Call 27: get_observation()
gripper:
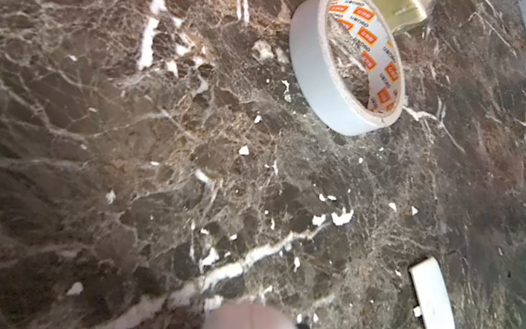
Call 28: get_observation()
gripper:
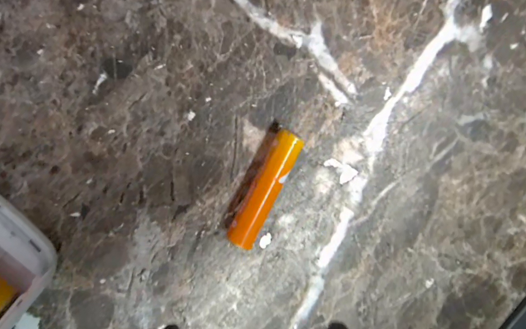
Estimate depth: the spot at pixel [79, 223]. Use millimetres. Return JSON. {"result_mm": 151}
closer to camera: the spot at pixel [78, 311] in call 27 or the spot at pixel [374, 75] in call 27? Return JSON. {"result": "spot at pixel [78, 311] in call 27"}
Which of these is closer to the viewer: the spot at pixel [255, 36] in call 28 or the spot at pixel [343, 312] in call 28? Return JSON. {"result": "spot at pixel [255, 36] in call 28"}
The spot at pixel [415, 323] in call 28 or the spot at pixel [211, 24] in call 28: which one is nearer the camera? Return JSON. {"result": "spot at pixel [211, 24] in call 28"}
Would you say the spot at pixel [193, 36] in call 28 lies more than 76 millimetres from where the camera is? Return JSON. {"result": true}
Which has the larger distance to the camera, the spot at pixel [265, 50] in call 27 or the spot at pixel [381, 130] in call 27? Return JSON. {"result": "spot at pixel [381, 130] in call 27"}
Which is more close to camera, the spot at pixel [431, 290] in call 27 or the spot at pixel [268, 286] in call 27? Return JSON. {"result": "spot at pixel [268, 286] in call 27"}
